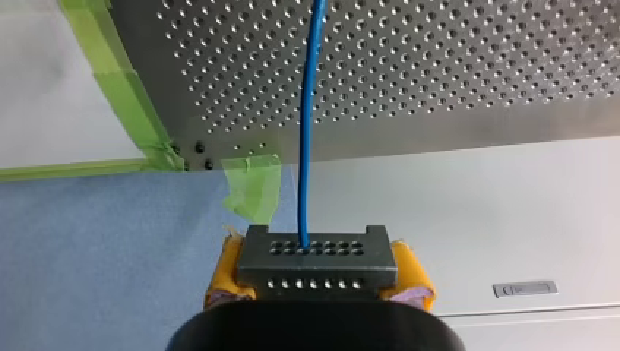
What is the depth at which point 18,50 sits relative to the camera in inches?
16.19

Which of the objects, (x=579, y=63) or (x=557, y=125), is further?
(x=557, y=125)

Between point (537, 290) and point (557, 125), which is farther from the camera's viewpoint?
point (537, 290)

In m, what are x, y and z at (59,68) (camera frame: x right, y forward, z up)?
(-0.243, 0.425, 0.115)

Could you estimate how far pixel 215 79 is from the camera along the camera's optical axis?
0.434 metres

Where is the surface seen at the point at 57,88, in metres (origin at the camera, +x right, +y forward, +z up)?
(-0.255, 0.444, 0.100)

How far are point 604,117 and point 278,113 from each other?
35.2 centimetres

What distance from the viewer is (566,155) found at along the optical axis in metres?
1.016

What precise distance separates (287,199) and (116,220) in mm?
264

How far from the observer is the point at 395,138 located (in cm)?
50.1

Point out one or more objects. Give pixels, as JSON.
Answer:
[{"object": "connector", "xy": [315, 263]}]

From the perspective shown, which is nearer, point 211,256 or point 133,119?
point 133,119

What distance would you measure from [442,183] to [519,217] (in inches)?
6.89

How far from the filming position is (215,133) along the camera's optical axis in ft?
1.620

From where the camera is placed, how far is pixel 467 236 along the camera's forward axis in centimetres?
93.8

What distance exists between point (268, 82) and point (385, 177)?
0.643 metres

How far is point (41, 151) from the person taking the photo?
52.2 cm

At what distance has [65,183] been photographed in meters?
0.639
